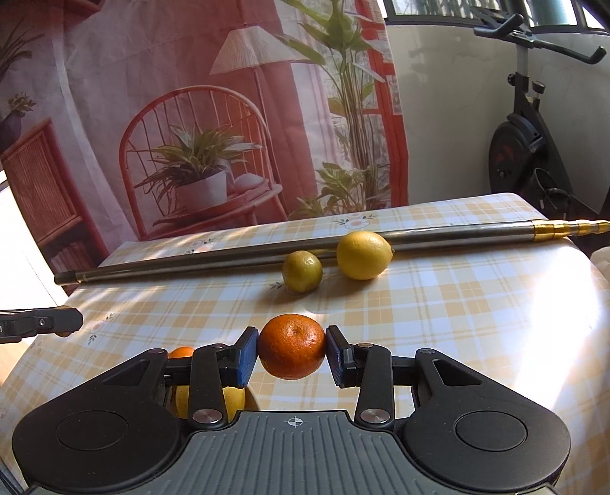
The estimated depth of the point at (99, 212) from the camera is 61.7 cm.
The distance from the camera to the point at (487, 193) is 118.6 cm.
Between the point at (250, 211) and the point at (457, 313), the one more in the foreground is the point at (457, 313).
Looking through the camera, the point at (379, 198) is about 95.1 cm away.
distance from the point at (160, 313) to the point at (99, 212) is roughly 46.5 cm
